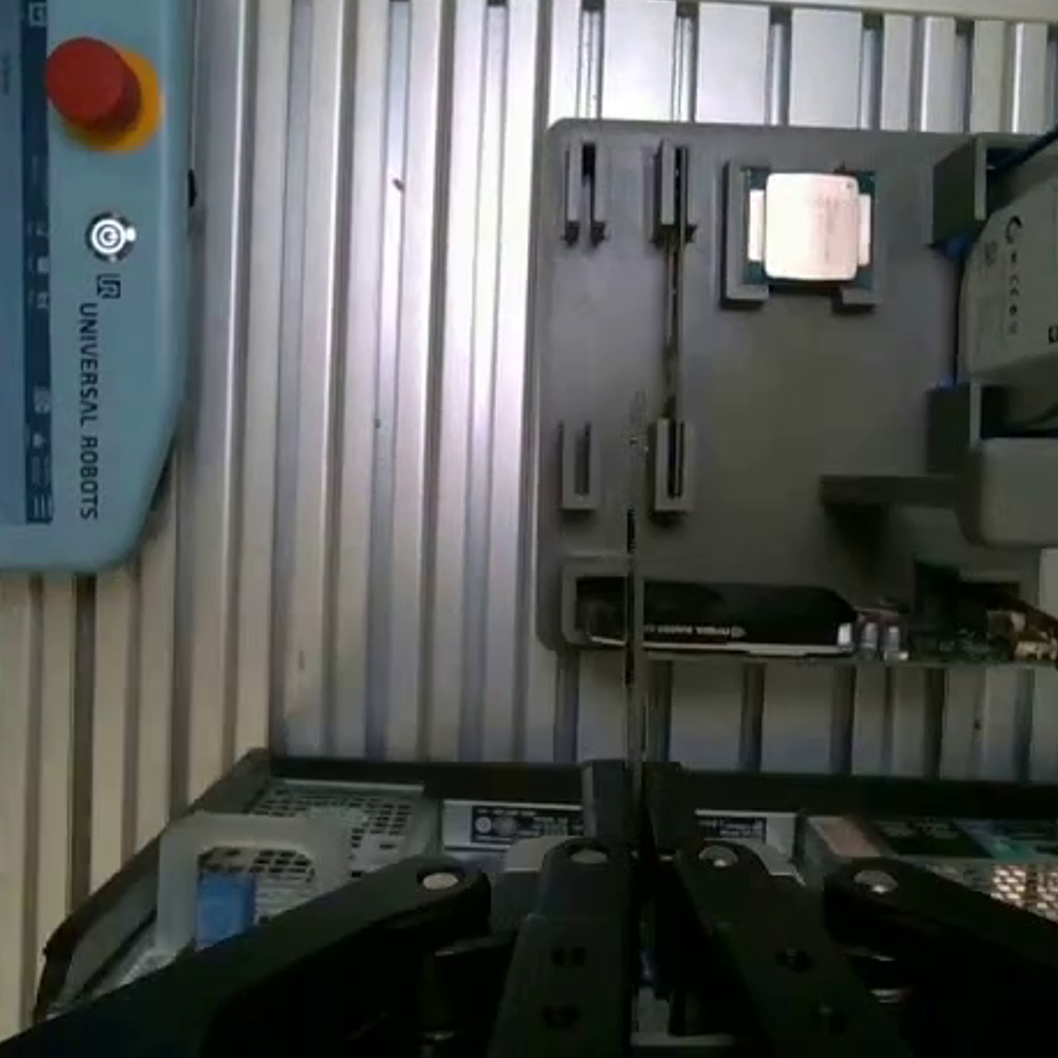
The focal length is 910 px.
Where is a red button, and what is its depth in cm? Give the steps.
Pixel: (93, 91)
Opposite edges: (93, 40), (93, 130)
Size in the image = 130 - 40 = 90 px
Actual size ≈ 3.0 cm
Depth = focal length * actual size / size in the image = 910 * 3.0 / 90 = 30.3 cm
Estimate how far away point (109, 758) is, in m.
0.373
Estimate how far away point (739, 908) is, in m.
0.094
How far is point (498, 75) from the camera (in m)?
0.378
